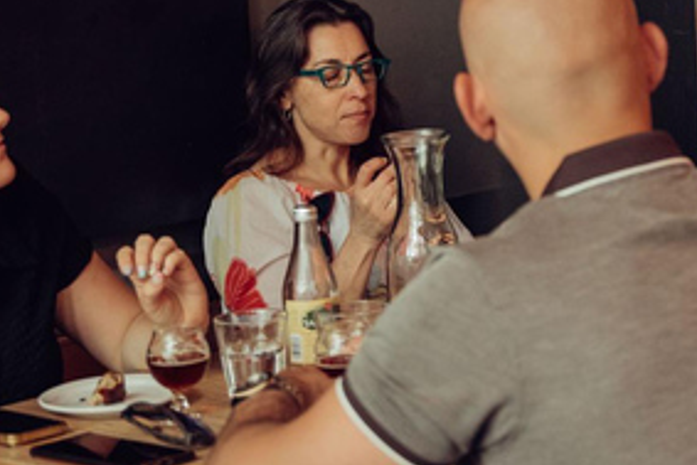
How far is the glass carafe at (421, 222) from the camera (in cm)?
244.9
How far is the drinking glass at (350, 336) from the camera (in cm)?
225.6
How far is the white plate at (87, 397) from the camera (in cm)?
233.6
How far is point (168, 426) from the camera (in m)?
2.131
